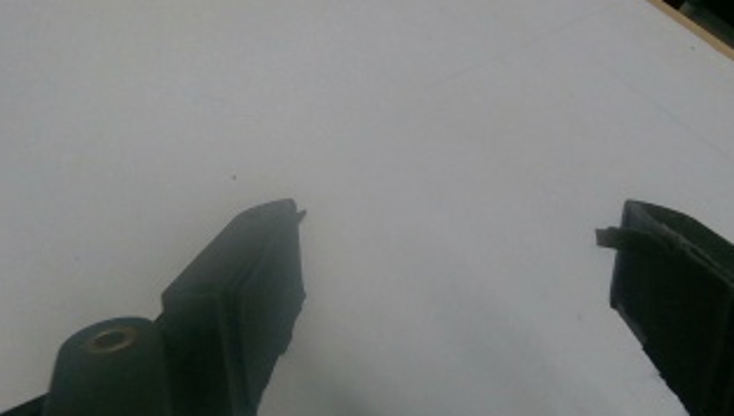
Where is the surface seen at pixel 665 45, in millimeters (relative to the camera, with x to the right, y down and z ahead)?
(214, -117, 346)

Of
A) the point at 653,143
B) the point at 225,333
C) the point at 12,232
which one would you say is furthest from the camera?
the point at 653,143

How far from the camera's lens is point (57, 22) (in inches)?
7.58

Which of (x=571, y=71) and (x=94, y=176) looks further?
(x=571, y=71)

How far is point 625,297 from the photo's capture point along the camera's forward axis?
0.304 feet

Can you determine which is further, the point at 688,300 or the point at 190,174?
the point at 190,174

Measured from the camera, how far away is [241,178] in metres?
0.170

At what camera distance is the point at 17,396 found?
0.116 metres

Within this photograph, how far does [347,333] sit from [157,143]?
86 millimetres

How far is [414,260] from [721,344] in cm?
10.6

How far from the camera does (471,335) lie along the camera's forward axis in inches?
6.07

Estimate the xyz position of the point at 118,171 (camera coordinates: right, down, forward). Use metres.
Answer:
(-0.074, -0.011, 0.159)

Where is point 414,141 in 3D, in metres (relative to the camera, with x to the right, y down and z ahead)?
(0.020, -0.027, 0.204)

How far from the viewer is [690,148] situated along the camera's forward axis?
26.5cm

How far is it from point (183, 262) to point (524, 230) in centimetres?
11.9

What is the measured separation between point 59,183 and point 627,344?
18.6 cm

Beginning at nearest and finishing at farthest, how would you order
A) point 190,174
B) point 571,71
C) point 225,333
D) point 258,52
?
point 225,333, point 190,174, point 258,52, point 571,71

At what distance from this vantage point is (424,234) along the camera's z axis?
175 mm

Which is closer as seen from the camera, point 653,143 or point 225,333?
point 225,333

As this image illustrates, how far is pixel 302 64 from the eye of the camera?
21.6 centimetres

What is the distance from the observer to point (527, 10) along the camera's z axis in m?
0.313

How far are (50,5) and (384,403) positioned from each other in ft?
0.602

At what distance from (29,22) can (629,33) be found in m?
0.340
